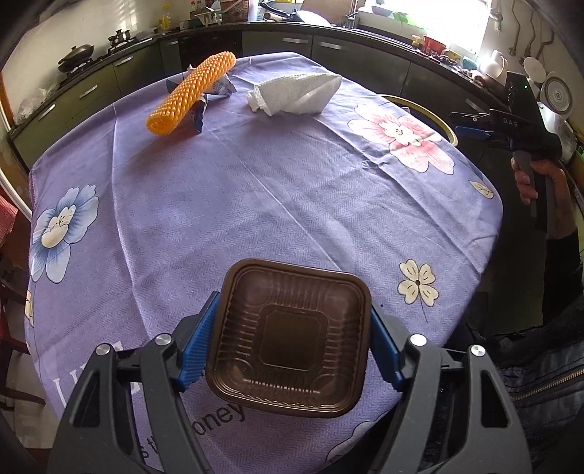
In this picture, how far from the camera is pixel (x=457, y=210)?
approx. 19.1 cm
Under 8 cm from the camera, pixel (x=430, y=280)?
no
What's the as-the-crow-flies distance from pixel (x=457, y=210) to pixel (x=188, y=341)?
approx. 25.9 cm
